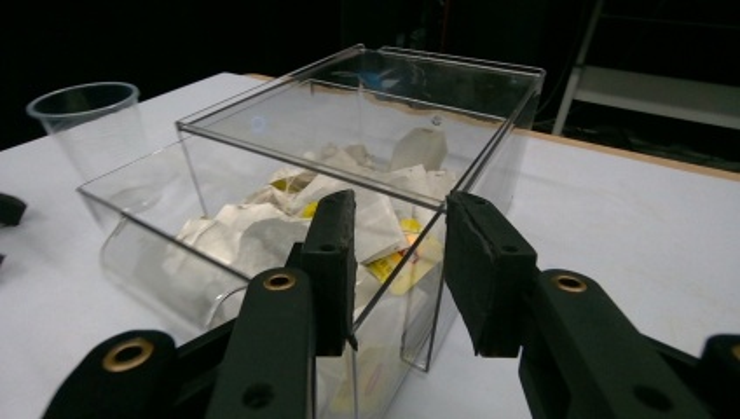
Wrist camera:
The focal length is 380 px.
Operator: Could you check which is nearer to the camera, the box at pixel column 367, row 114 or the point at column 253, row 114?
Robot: The point at column 253, row 114
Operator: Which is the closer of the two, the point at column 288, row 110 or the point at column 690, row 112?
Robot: The point at column 288, row 110
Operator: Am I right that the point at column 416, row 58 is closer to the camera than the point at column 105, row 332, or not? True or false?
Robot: False
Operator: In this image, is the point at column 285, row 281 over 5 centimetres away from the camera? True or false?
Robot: True
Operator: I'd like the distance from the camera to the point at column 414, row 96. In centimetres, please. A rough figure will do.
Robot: 32 centimetres
